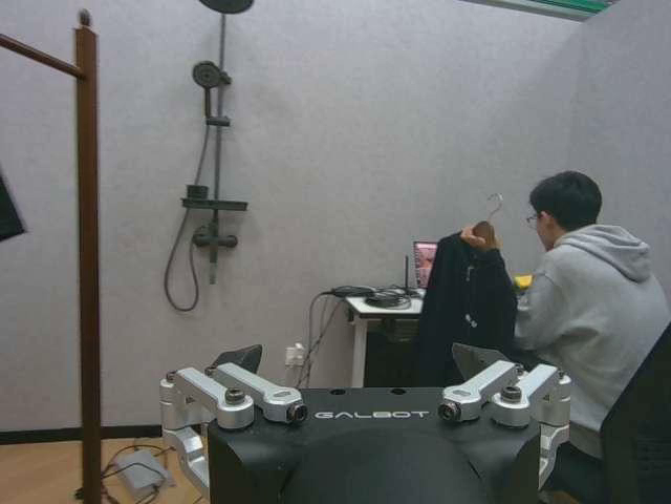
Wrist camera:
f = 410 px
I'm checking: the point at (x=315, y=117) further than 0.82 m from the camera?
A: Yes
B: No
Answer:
A
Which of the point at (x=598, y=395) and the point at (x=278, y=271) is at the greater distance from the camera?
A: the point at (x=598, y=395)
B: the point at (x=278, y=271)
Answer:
B
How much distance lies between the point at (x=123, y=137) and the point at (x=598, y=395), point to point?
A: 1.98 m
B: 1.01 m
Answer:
A
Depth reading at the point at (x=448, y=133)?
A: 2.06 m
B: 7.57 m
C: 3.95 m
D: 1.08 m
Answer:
A
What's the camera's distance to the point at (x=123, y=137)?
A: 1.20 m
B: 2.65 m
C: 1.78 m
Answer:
C
